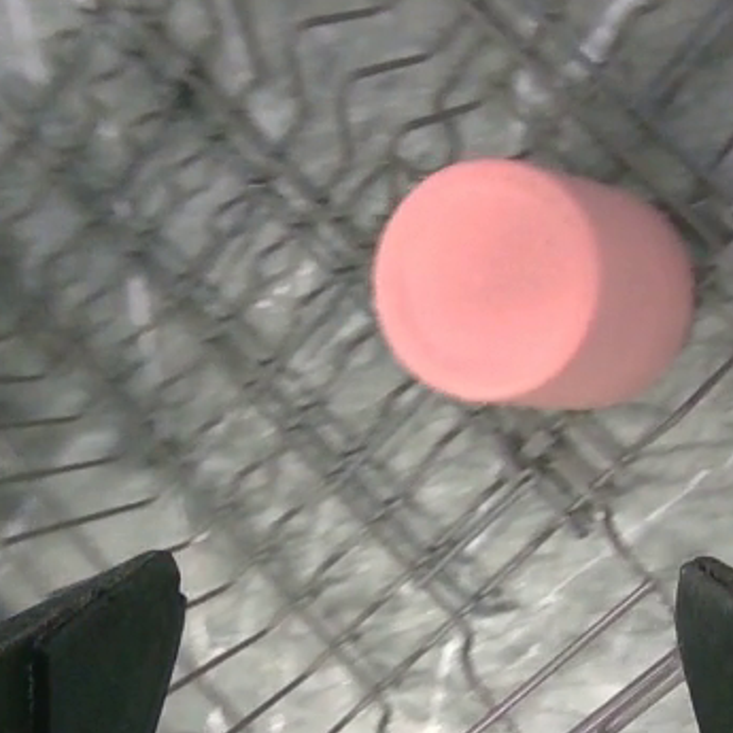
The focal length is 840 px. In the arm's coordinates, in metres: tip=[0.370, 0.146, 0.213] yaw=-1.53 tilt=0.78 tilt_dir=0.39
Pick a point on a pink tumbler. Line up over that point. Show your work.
Pink tumbler: pixel (532, 287)
Spot straight below the gripper: (614, 436)
Error right in the picture: about -0.002 m
Error up in the picture: about 0.052 m
Picture right, in the arm's axes = (cos(yaw), sin(yaw)) = (cos(-1.53), sin(-1.53)) = (0.041, -0.999)
Picture up, in the arm's axes = (-sin(yaw), cos(yaw)) = (0.999, 0.041)
Move = error right * picture right + error up * picture up = -0.002 * (0.041, -0.999) + 0.052 * (0.999, 0.041) = (0.052, 0.004) m
New position = tip + move = (0.370, 0.146) + (0.052, 0.004) = (0.422, 0.150) m
Length of the move = sqrt(0.052^2 + 0.004^2) = 0.052 m
Lined up already (within 0.02 m)? 0.052 >= 0.02, so no
